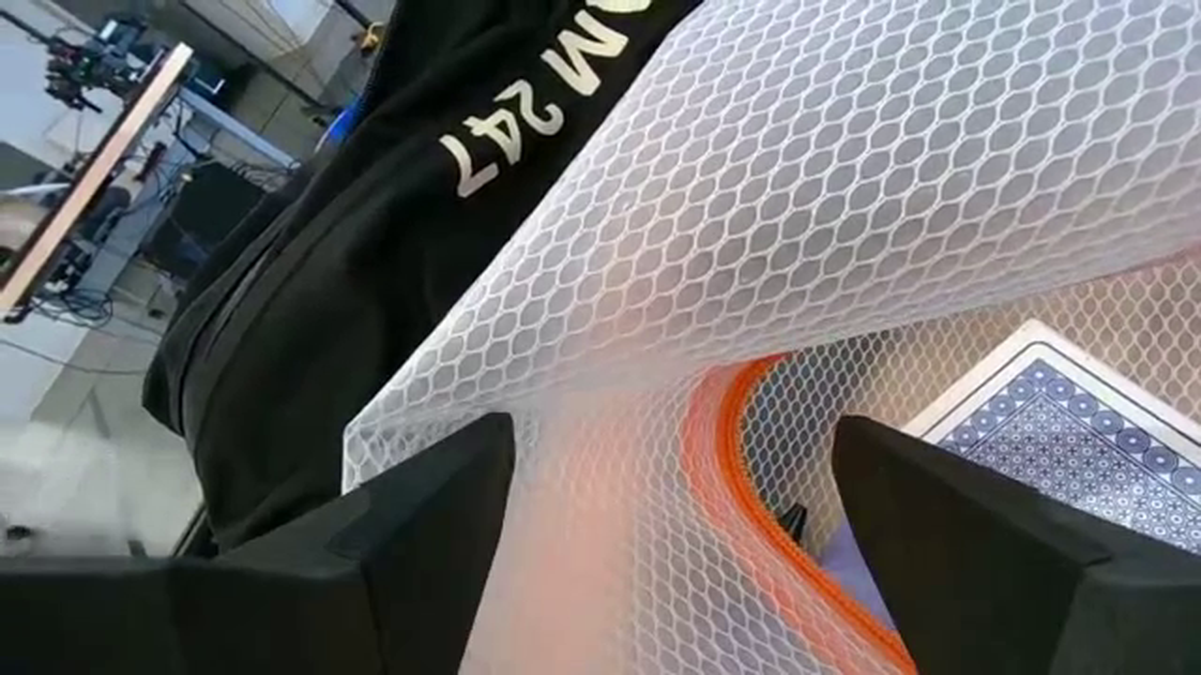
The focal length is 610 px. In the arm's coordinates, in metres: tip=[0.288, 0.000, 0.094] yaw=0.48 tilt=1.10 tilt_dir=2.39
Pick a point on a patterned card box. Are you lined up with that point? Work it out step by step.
Patterned card box: pixel (1051, 422)
Going straight down, the gripper lands at: (827, 580)
Error right in the picture: about 0.068 m
Error up in the picture: about 0.030 m
Picture right, in the arm's axes = (cos(yaw), sin(yaw)) = (cos(0.48), sin(0.48)) = (0.887, 0.462)
Picture up, in the arm's axes = (-sin(yaw), cos(yaw)) = (-0.462, 0.887)
Move = error right * picture right + error up * picture up = 0.068 * (0.887, 0.462) + 0.030 * (-0.462, 0.887) = (0.046, 0.058) m
Target = tip + move = (0.288, 0.000) + (0.046, 0.058) = (0.334, 0.058) m
Distance to move = sqrt(0.046^2 + 0.058^2) = 0.074 m
Lined up (within 0.02 m)? 0.074 >= 0.02, so no
